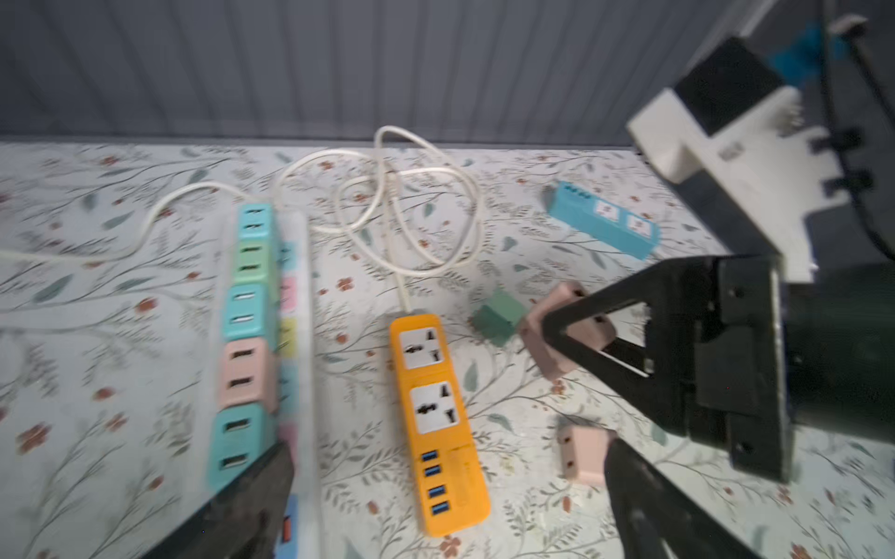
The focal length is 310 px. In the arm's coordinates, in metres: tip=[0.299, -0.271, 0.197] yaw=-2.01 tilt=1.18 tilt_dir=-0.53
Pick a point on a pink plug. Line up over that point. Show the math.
Pink plug: pixel (595, 330)
Going straight down, the gripper lands at: (396, 517)
Error right in the picture ~ 0.087 m
Error up in the picture ~ 0.066 m
Picture right, in the arm's axes = (cos(yaw), sin(yaw)) = (cos(-2.01), sin(-2.01)) = (-0.425, -0.905)
Picture up, in the arm's axes = (-sin(yaw), cos(yaw)) = (0.905, -0.425)
Move = error right * picture right + error up * picture up = 0.087 * (-0.425, -0.905) + 0.066 * (0.905, -0.425) = (0.023, -0.107) m
Target = tip + move = (0.299, -0.271) + (0.023, -0.107) = (0.322, -0.378) m
Distance to move = sqrt(0.023**2 + (-0.107)**2) = 0.109 m
Lined up before moving (within 0.02 m)? 0.109 >= 0.02, so no
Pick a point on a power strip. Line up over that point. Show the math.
Power strip: pixel (455, 503)
Going straight down, the gripper lands at: (396, 517)
Error right in the picture ~ 0.037 m
Error up in the picture ~ 0.005 m
Picture right, in the arm's axes = (cos(yaw), sin(yaw)) = (cos(-2.01), sin(-2.01)) = (-0.425, -0.905)
Picture up, in the arm's axes = (-sin(yaw), cos(yaw)) = (0.905, -0.425)
Move = error right * picture right + error up * picture up = 0.037 * (-0.425, -0.905) + 0.005 * (0.905, -0.425) = (-0.011, -0.036) m
Target = tip + move = (0.299, -0.271) + (-0.011, -0.036) = (0.288, -0.307) m
Distance to move = sqrt((-0.011)**2 + (-0.036)**2) = 0.038 m
Lined up before moving (within 0.02 m)? 0.038 >= 0.02, so no
